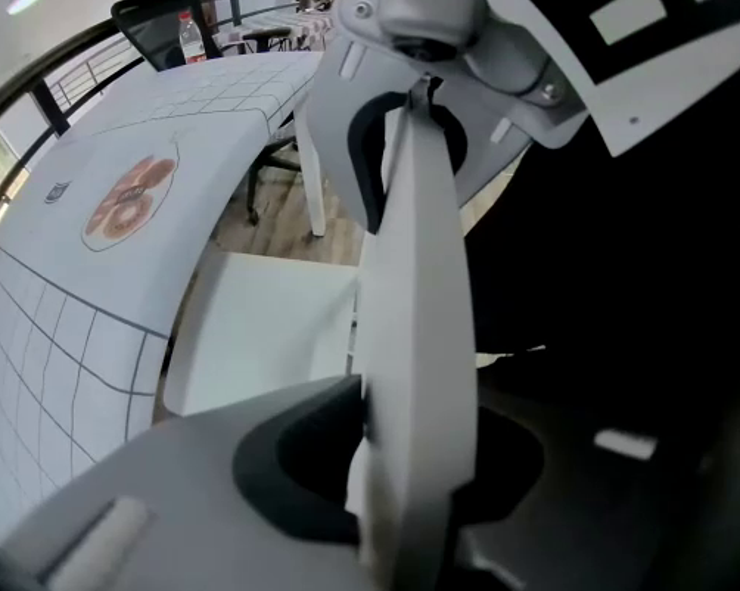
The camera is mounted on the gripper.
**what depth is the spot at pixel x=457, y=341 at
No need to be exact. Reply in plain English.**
Relative to the camera, the spot at pixel x=457, y=341 sits at a depth of 0.07 metres.

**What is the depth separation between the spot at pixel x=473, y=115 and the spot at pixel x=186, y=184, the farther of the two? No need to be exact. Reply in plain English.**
Subtracting the depth of the spot at pixel x=473, y=115 from that of the spot at pixel x=186, y=184 gives 0.10 metres.

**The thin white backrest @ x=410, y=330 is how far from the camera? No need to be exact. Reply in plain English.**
The thin white backrest @ x=410, y=330 has a depth from the camera of 0.07 metres.

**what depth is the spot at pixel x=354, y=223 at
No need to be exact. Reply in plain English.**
The camera is separated from the spot at pixel x=354, y=223 by 1.05 metres.

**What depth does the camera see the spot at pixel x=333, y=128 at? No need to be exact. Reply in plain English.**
From the viewpoint of this photo, the spot at pixel x=333, y=128 is 0.08 metres away.

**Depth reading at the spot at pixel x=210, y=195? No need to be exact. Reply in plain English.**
The camera is separated from the spot at pixel x=210, y=195 by 0.18 metres.

